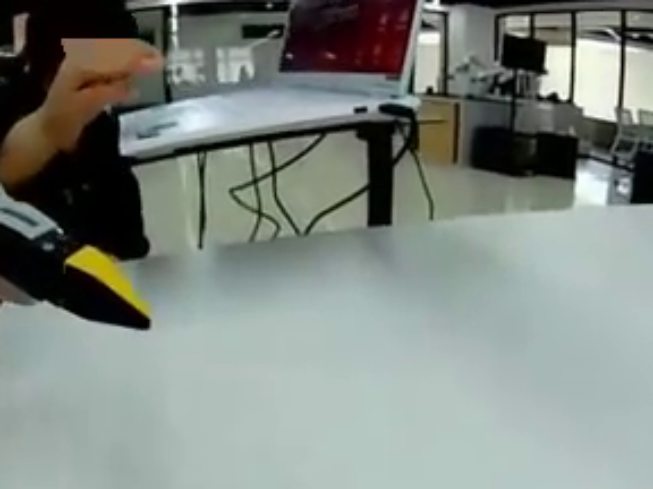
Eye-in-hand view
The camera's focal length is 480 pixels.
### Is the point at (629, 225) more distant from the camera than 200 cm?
no

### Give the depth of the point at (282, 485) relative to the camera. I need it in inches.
8.0 in

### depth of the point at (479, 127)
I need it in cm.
483.1 cm

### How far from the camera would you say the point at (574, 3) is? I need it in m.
4.924 m

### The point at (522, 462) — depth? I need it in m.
0.210 m

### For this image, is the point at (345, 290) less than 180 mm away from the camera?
no

